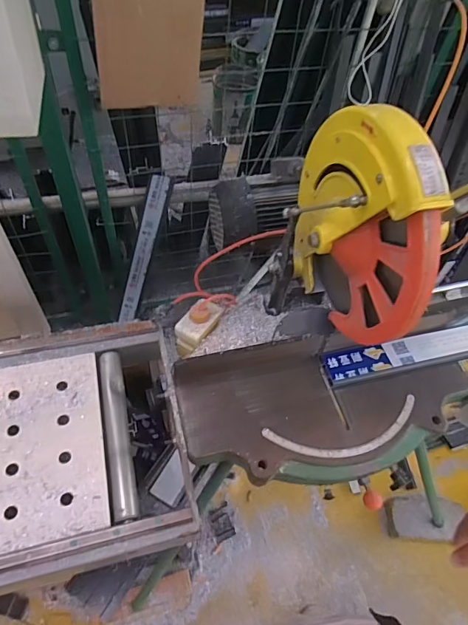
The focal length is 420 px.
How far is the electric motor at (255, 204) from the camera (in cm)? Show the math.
Endpoints: (301, 157), (216, 250)
Physical size ≈ 25.0 cm
Size in pixels = √((301 - 216)² + (250 - 157)²) = 126 px
Distance from the camera = focal length × physical size / size in pixels = 420 × 25.0 / 126 = 83.3 cm
